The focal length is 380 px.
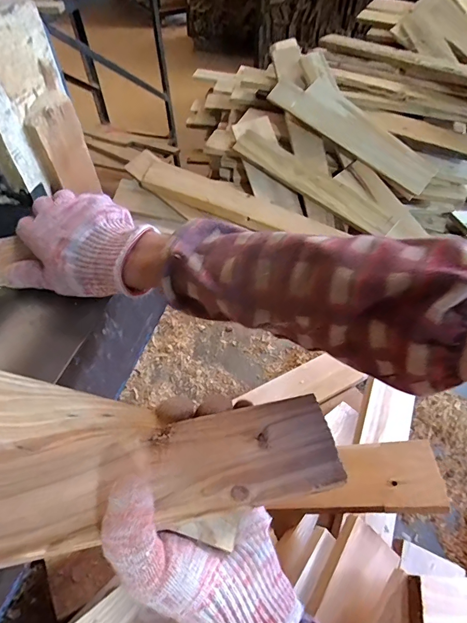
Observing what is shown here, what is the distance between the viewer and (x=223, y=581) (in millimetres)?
218

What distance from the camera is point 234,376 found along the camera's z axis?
608 mm

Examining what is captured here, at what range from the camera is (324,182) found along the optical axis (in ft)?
2.25

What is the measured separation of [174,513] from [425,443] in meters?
0.28

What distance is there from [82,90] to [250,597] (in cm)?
219.1

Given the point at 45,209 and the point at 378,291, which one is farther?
the point at 45,209

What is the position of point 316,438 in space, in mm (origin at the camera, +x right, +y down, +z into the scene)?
(56, 85, 250)

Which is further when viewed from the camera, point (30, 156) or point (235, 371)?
point (235, 371)

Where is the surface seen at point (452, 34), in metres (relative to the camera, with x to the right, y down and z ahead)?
(0.535, -0.678, 0.922)

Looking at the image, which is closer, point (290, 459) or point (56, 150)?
point (290, 459)

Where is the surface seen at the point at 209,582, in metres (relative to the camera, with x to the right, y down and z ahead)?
(-0.014, 0.155, 0.214)

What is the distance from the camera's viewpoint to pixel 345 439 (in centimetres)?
51.0

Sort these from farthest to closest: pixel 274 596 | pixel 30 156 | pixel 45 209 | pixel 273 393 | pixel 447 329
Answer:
pixel 273 393, pixel 30 156, pixel 45 209, pixel 274 596, pixel 447 329

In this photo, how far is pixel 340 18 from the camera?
2.23 m

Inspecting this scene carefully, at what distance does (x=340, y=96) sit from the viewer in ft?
2.42

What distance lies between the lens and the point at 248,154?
29.05 inches

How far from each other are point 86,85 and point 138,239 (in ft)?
6.33

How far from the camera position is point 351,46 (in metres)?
0.86

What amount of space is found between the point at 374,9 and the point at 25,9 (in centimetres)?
105.3

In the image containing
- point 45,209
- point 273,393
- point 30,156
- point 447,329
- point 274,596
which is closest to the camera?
point 447,329

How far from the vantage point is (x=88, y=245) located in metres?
0.34

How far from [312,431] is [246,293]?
0.10m

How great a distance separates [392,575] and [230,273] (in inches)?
11.58
